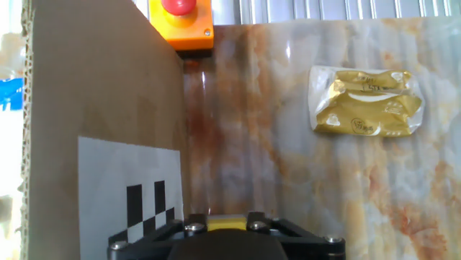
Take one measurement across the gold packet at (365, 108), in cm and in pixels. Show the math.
True size ≈ 8.2 cm
Opposite edges: (364, 134), (367, 72)
Size in pixels = √((367 - 364)² + (134 - 72)²) = 62 px
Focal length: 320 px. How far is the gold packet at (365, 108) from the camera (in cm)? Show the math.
Distance from the camera = focal length × true size / size in pixels = 320 × 8.2 / 62 = 42.3 cm
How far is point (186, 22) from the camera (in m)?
0.372
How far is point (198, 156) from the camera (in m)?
0.427
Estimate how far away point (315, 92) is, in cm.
42.2
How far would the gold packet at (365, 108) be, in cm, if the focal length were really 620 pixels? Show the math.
Distance from the camera = focal length × true size / size in pixels = 620 × 8.2 / 62 = 82.0 cm
